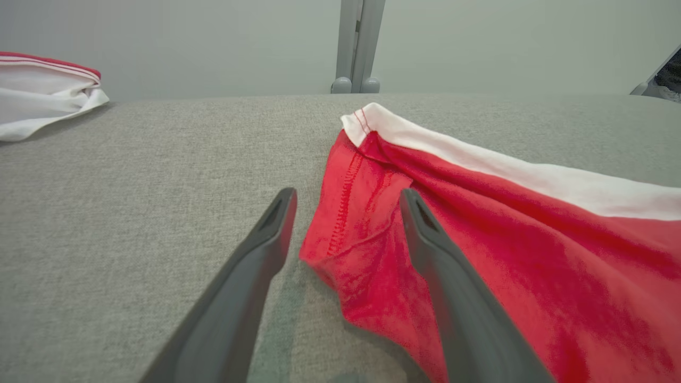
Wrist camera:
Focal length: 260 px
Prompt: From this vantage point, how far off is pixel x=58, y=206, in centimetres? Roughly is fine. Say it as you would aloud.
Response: fourteen centimetres

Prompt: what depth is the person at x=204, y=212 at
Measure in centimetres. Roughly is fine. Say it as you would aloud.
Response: not in this picture

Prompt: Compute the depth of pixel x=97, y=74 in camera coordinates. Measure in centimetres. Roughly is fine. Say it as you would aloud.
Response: twenty-two centimetres

